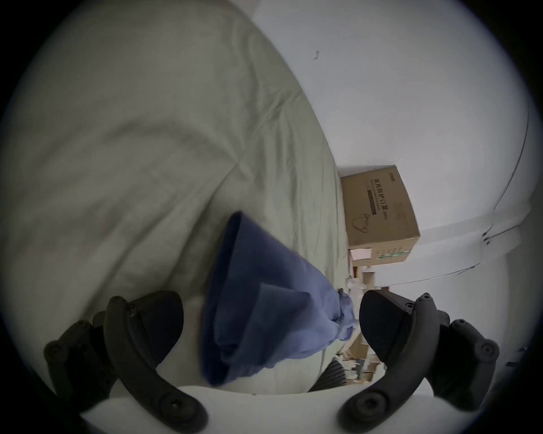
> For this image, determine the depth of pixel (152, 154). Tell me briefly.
9.1 centimeters.
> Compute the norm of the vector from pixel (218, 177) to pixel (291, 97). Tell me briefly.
48.2 centimeters
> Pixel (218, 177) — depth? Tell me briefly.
Around 14.5 centimeters.
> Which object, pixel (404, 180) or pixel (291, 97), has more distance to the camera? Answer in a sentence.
Pixel (404, 180) is further away.
